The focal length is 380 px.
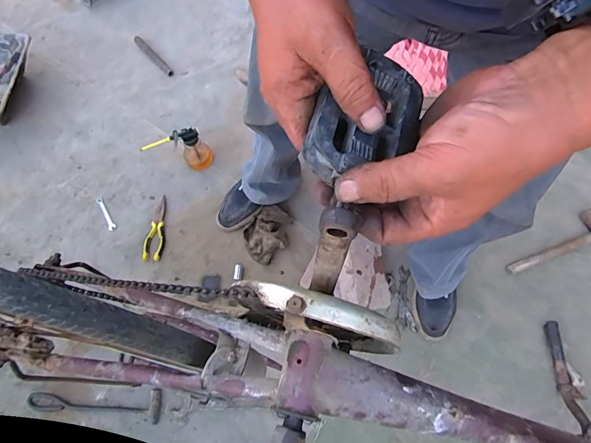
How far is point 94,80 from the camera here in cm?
128.4

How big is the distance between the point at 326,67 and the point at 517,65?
0.349 ft

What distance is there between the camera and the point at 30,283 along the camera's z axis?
0.30 metres

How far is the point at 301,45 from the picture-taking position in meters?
0.22

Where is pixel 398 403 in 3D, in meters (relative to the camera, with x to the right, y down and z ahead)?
(0.093, 0.164, 0.346)

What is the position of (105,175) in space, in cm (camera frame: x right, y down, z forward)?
(-54.6, -13.1, 110.1)

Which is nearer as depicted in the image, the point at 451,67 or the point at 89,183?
the point at 451,67

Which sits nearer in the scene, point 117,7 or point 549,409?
point 549,409

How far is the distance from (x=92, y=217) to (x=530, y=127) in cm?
110.5

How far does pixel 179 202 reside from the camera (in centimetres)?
109.4

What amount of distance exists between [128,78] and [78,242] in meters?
0.59

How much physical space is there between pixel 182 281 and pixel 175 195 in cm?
25.6

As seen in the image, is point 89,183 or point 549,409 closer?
point 549,409

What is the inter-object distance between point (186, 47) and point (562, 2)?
1.33m

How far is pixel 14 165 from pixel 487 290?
4.546 feet

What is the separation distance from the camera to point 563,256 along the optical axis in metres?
1.00

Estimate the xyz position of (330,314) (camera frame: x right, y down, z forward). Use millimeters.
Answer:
(26, 71, 293)

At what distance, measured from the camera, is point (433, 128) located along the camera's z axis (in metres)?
0.21

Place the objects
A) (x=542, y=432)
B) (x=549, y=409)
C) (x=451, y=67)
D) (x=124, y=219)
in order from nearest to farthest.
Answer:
(x=542, y=432)
(x=451, y=67)
(x=549, y=409)
(x=124, y=219)

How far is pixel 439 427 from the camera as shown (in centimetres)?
35.6

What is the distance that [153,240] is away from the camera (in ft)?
3.38

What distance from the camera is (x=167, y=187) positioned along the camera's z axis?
43.69 inches

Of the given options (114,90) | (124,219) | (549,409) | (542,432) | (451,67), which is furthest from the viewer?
(114,90)
